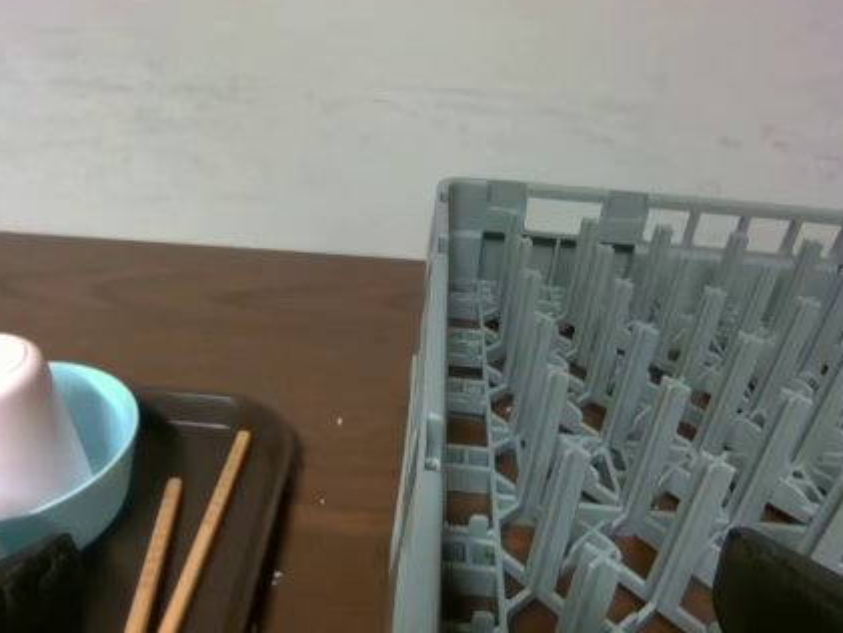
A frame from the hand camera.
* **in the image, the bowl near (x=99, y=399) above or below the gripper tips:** above
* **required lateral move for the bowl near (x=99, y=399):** left
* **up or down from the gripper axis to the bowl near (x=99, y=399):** down
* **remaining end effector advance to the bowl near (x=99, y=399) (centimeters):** 22.0
